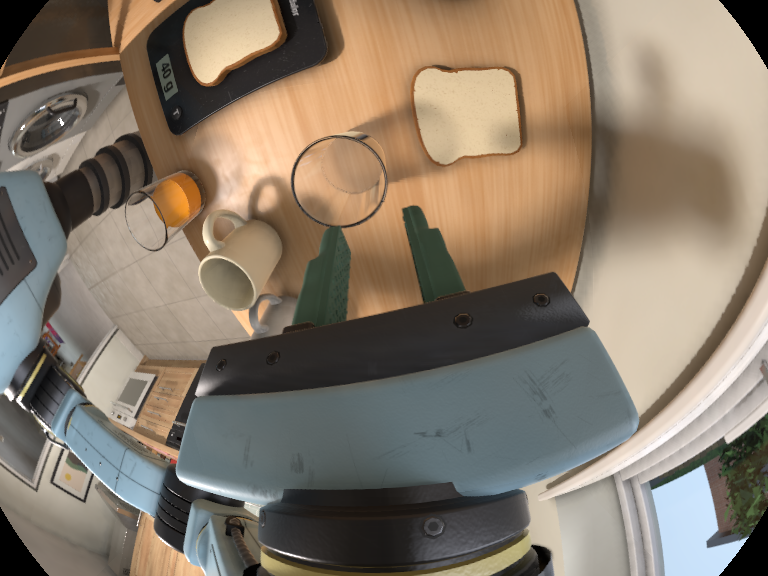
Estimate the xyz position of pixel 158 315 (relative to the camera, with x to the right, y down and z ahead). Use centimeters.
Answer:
(-181.1, 22.1, 159.4)

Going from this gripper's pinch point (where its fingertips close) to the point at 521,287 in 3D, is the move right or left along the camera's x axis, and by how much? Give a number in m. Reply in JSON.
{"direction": "right", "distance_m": 0.040}

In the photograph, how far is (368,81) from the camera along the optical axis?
214 millimetres

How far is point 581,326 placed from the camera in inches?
1.93

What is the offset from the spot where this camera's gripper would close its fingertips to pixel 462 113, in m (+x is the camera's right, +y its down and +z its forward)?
(0.084, -0.143, 0.071)

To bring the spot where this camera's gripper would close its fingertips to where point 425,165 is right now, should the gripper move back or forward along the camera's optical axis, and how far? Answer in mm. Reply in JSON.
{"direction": "forward", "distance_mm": 121}

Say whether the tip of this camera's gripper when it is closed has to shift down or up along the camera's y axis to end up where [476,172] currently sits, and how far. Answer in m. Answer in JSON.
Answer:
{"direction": "up", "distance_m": 0.099}

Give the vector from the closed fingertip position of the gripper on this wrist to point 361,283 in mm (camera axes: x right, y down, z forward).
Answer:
(-27, 26, 226)

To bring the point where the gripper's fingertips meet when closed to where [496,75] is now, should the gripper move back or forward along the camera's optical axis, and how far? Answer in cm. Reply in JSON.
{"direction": "forward", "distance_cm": 4.0}

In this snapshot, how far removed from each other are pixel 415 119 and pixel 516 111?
109mm

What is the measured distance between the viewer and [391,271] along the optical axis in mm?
361

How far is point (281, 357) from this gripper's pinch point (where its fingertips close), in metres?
0.10

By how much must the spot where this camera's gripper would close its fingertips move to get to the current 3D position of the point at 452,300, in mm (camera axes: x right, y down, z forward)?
(22, 36, -84)

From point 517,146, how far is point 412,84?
128 millimetres

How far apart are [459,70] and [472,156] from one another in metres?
0.09

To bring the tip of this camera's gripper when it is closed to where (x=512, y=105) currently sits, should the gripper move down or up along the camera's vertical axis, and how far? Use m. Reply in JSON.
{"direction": "up", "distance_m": 0.156}

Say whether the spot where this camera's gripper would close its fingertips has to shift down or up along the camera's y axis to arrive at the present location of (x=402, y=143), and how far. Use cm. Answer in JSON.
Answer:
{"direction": "up", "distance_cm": 12.2}

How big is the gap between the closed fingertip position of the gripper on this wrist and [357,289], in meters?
0.24

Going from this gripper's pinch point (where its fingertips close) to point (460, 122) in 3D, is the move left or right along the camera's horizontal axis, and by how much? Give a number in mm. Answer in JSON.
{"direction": "right", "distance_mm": 83}

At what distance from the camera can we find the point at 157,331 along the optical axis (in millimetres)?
1732
